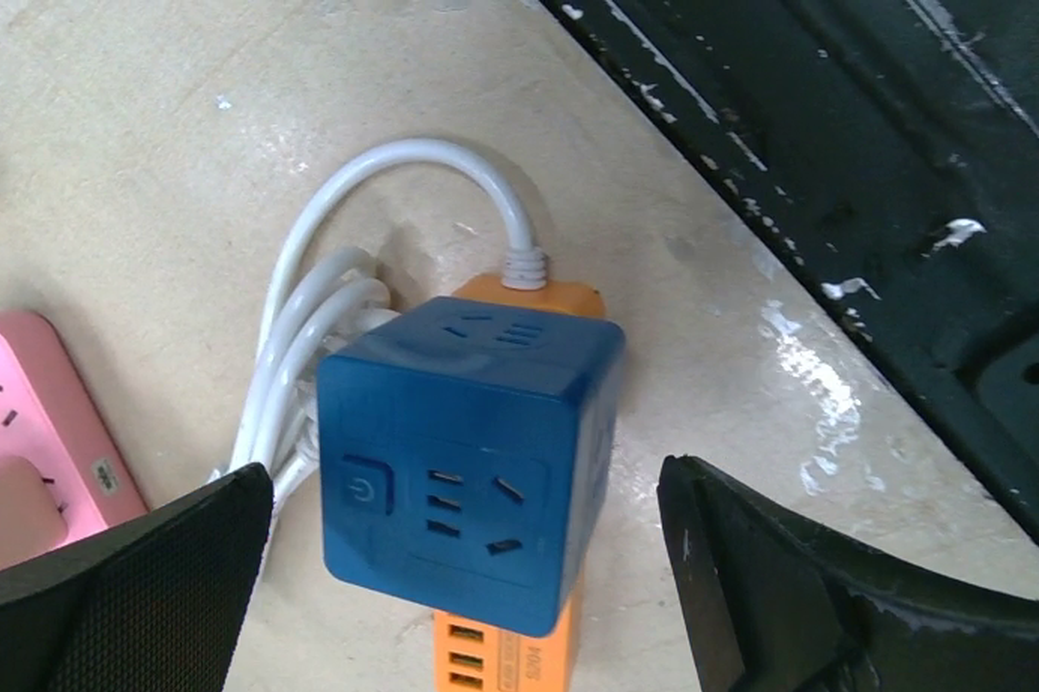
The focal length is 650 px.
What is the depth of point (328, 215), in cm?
22.5
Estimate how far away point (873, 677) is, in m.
0.067
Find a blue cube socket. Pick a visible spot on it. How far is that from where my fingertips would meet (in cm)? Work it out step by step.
Where the fingertips would meet: pixel (475, 472), depth ≈ 14.8 cm
Blue cube socket: pixel (470, 394), depth ≈ 13.0 cm
Ahead = object depth - fingertip depth = 13.0 - 14.8 = -1.8 cm
Right of the fingertips ≈ 0.0 cm
Down from the fingertips ≈ -1.9 cm
Total distance = sqrt(ahead^2 + right^2 + down^2) = sqrt((-1.8)^2 + 0.0^2 + (-1.9)^2) = 2.6 cm
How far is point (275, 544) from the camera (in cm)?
28.2
